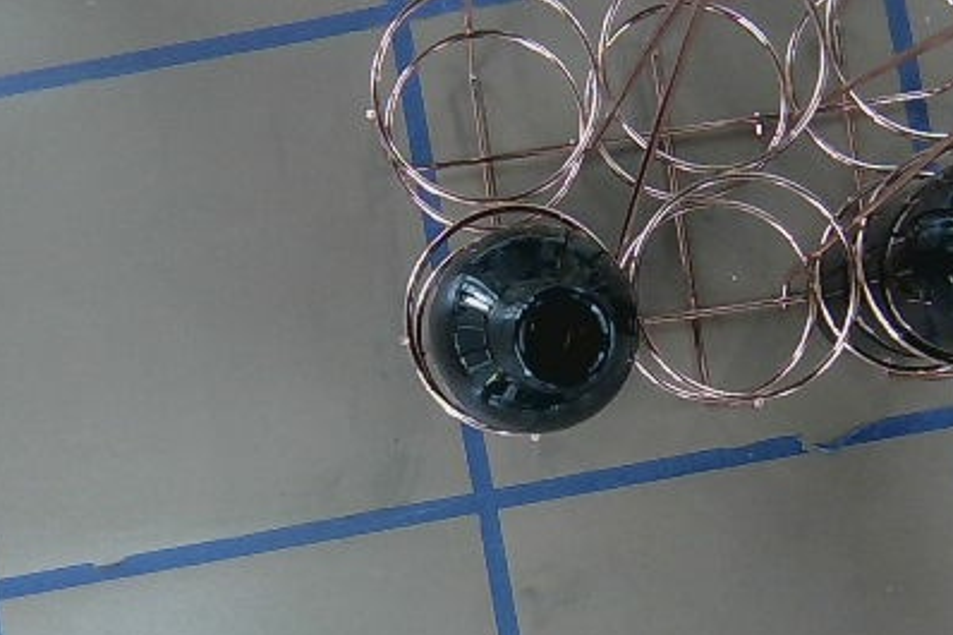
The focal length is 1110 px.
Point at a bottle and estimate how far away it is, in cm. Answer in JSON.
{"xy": [527, 324], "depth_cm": 27.7}
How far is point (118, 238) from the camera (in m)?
0.53
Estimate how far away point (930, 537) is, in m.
0.53
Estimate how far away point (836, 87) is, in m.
0.53
